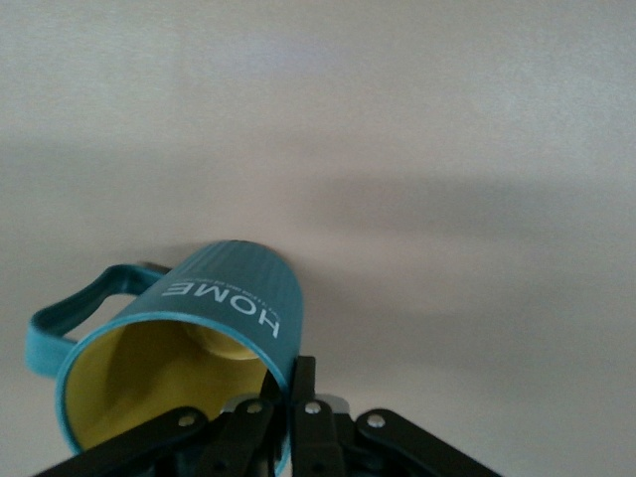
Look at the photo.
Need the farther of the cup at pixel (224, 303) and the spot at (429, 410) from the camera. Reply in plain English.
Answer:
The more distant is the spot at (429, 410).
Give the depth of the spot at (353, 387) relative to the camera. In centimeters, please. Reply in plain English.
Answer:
Approximately 24 cm.
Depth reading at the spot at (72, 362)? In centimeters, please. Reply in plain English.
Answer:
13 cm from the camera.
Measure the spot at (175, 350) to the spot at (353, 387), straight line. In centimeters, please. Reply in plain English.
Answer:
About 11 cm apart.
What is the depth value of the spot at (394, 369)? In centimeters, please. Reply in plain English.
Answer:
I'd say 23 cm.
